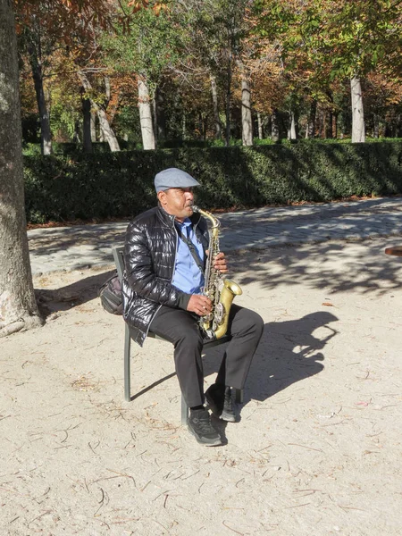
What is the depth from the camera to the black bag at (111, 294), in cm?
478.9
